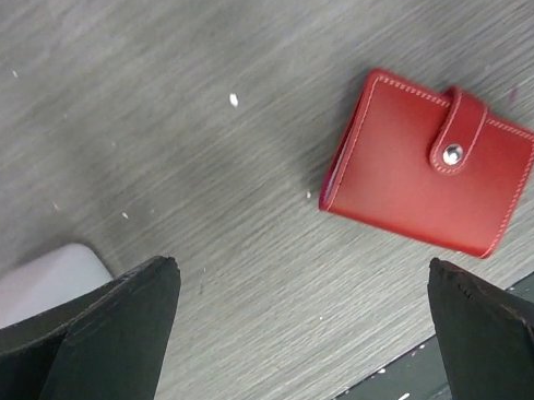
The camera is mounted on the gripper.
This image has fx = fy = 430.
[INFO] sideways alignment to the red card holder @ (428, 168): right by 2.5 inches
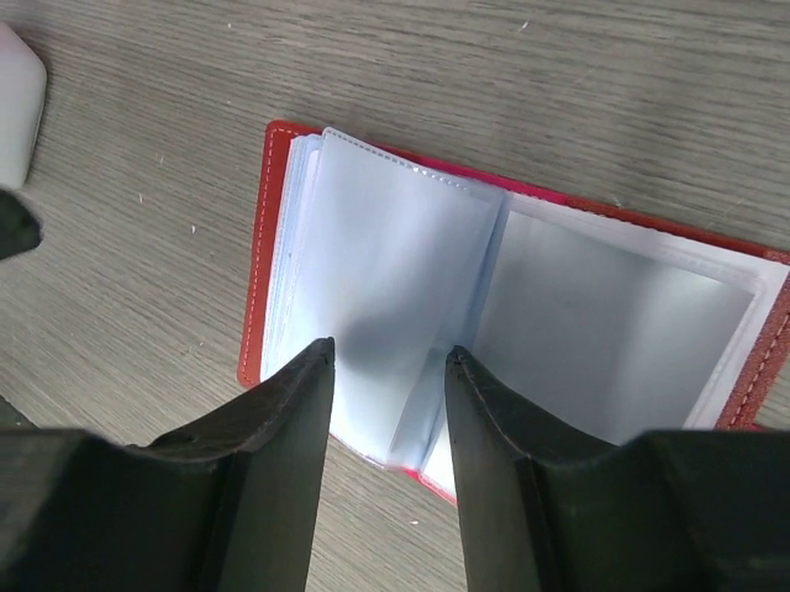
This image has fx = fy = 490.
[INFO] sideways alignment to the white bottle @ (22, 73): left by 6.6 inches
